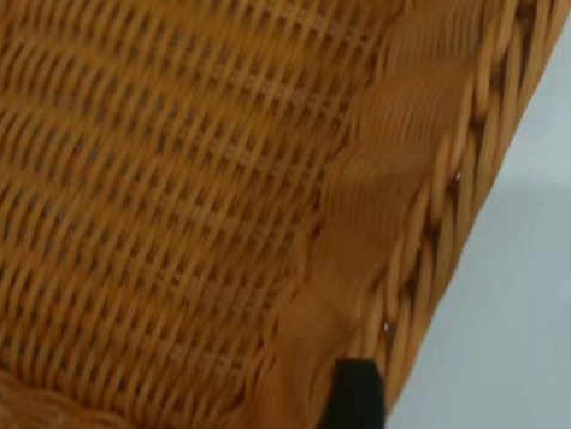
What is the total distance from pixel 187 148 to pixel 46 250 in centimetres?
6.0

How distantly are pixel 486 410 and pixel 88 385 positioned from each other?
0.146 metres

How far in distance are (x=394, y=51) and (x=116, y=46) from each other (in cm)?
9.3

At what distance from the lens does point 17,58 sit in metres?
0.257

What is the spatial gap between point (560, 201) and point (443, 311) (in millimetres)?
58

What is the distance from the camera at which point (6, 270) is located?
0.256 m

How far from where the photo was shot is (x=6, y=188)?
0.258m

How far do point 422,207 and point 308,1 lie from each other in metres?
0.108

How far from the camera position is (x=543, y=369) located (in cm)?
27.1

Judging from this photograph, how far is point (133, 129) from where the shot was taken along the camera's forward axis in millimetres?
255

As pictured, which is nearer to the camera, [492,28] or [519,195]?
[492,28]

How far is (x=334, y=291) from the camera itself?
0.680ft

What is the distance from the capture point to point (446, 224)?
0.169 m

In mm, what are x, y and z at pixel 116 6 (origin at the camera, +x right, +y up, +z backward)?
(-56, 69, -253)

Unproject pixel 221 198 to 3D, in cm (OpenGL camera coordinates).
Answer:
(-2.2, 0.6, -25.4)

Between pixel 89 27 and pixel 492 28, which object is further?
pixel 89 27

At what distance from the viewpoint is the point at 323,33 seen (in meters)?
0.250

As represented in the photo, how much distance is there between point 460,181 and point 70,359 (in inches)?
6.10

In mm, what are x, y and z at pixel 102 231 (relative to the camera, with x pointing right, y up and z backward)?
(-62, -6, -254)

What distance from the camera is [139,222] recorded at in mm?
254
